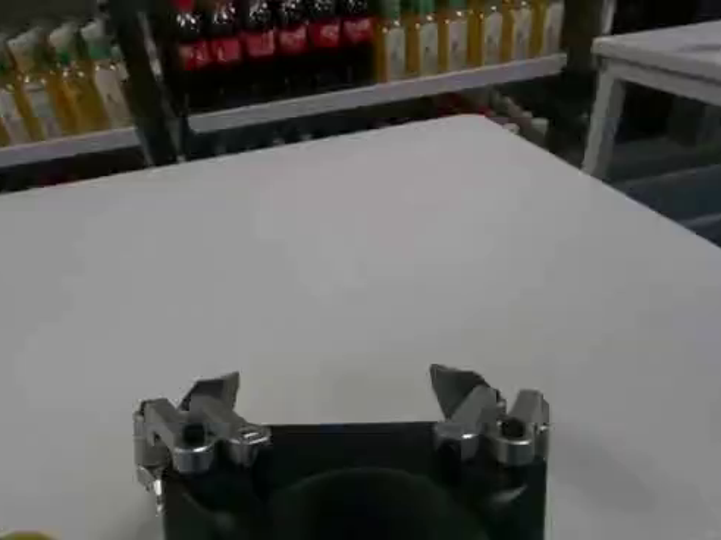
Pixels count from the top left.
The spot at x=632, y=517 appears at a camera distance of 21.2 centimeters.
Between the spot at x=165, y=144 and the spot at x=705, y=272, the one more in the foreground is the spot at x=705, y=272.
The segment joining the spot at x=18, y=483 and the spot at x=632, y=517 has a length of 29.4 centimeters.
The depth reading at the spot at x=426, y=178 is 52.3 centimeters.
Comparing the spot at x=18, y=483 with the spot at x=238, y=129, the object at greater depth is the spot at x=238, y=129.
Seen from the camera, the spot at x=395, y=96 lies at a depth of 111.3 centimeters.
